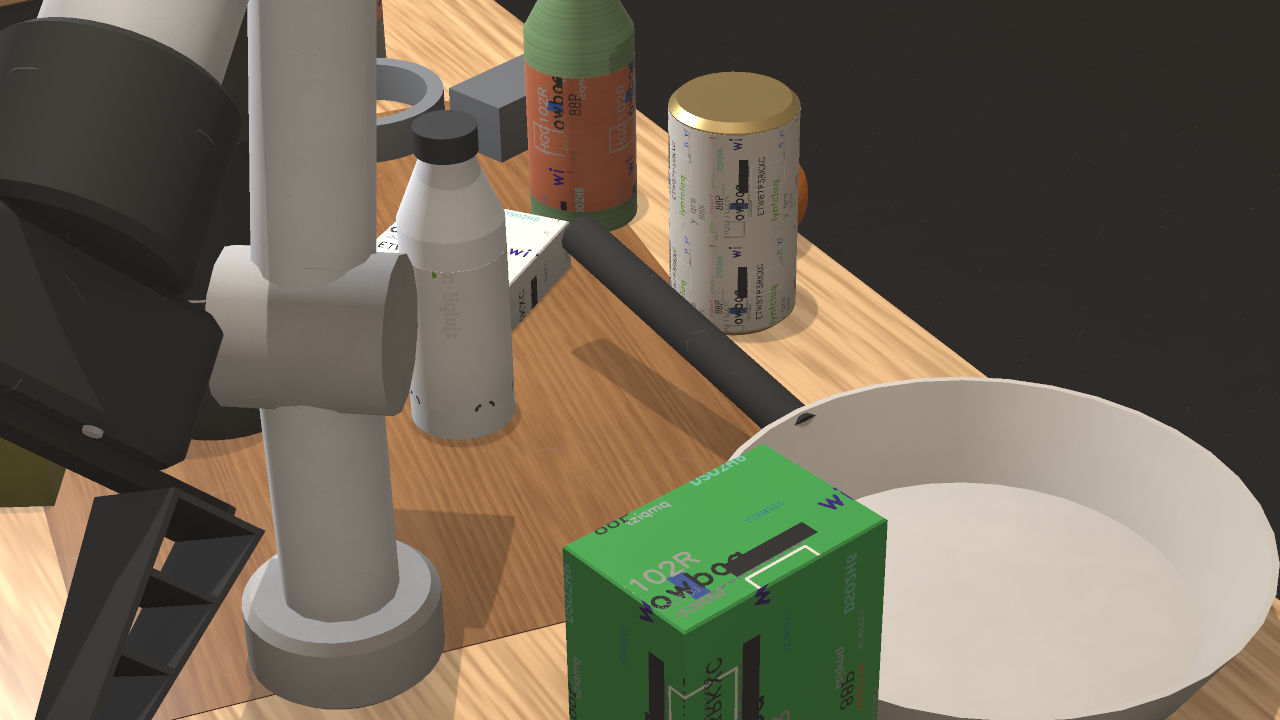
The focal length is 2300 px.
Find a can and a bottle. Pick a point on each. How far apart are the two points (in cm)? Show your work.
Can: at (734, 198), depth ~ 114.0 cm
Bottle: at (457, 283), depth ~ 106.4 cm
Difference across the image ~ 13.9 cm
Depth difference = 114.0 - 106.4 = 7.6 cm
Distance = sqrt(difference across the image**2 + depth difference**2) = sqrt(13.9**2 + 7.6**2) = 15.8 cm
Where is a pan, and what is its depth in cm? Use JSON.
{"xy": [1006, 527], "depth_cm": 103.7}
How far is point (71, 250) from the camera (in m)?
0.551
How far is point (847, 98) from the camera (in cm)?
305.5
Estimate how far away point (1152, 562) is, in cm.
101.4
